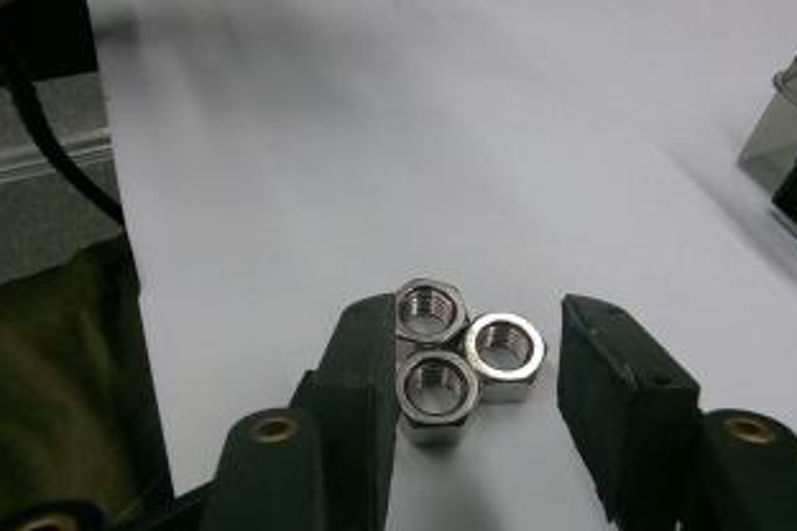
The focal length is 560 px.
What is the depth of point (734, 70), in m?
0.243
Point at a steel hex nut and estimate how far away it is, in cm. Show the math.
Position in the image: (499, 333)
Edges: (504, 315), (504, 402)
Apparent size = 402 - 315 = 87 px
Real size ≈ 2.2 cm
Distance = focal length * real size / apparent size = 560 * 2.2 / 87 = 14.2 cm
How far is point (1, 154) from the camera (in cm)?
102.9
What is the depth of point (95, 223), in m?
0.967
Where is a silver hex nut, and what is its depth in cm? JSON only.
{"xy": [432, 312], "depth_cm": 14.9}
